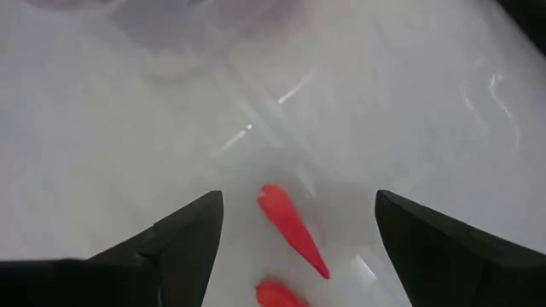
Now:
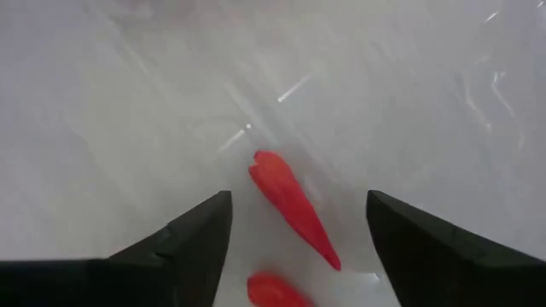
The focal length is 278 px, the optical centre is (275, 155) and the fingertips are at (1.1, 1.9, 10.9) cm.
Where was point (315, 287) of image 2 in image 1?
[309, 292]
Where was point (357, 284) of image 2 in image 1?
[353, 286]
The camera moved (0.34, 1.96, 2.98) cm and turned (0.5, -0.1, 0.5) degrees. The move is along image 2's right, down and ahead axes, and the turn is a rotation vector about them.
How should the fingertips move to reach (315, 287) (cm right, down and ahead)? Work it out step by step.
Match in image 1: (309, 292)
Lens distortion: small
With the camera's turn undone = (309, 292) rotated by (-0.5, 0.1, -0.5) degrees = (311, 295)
Parallax in y = 295 - 287 = 8 px, too small to triangulate
Depth ≈ 11.9 cm
Right of the camera = (x - centre x) * depth / focal length = (315 - 275) * 11.9 / 278 = 1.7 cm
Down from the camera = (y - centre y) * depth / focal length = (287 - 155) * 11.9 / 278 = 5.7 cm
Offset = (right, down, depth) - fingertips = (1.7, 5.7, 11.9) - (1.1, 1.9, 10.9) = (0.6, 3.8, 1.0) cm
Is that point where the fingertips would close? no
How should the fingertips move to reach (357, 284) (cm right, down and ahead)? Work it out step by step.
Match in image 1: (353, 286)
Lens distortion: small
With the camera's turn undone = (353, 286) rotated by (-0.5, 0.1, -0.5) degrees = (355, 288)
Parallax in y = 288 - 284 = 4 px, too small to triangulate
Depth ≈ 12.0 cm
Right of the camera = (x - centre x) * depth / focal length = (357 - 275) * 12.0 / 278 = 3.5 cm
Down from the camera = (y - centre y) * depth / focal length = (284 - 155) * 12.0 / 278 = 5.6 cm
Offset = (right, down, depth) - fingertips = (3.5, 5.6, 12.0) - (1.1, 1.9, 10.9) = (2.4, 3.7, 1.1) cm
Is that point where the fingertips would close? no
